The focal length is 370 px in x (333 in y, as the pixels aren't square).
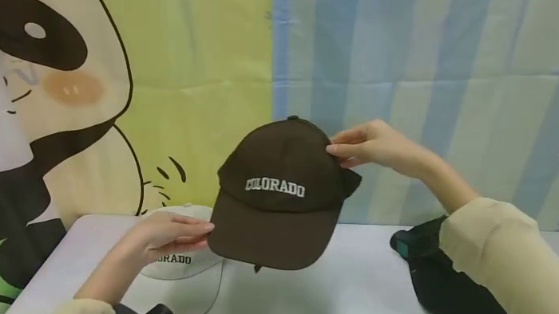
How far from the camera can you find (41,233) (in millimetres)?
648

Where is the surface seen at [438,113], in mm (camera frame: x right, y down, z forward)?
(256, -78, 622)

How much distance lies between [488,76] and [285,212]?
41.3 centimetres

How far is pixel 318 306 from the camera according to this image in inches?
22.43

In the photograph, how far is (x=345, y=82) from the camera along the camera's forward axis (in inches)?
22.85

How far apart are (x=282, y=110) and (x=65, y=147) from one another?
41.4 centimetres

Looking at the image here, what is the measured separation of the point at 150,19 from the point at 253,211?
1.138 feet

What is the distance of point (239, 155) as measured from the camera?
0.520 meters

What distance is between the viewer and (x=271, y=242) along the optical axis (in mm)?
429

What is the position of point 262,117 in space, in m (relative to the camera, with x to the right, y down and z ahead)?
(-0.029, -0.073, 0.623)

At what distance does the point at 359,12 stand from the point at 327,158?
23.6cm

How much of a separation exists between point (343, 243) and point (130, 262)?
0.407 metres

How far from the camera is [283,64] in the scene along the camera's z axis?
22.71 inches

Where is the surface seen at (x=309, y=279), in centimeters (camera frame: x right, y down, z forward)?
(4.8, 22.3, 61.3)

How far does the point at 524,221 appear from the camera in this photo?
330 millimetres

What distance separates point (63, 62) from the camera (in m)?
0.582

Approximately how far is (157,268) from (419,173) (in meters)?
0.412

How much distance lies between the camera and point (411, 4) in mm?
528
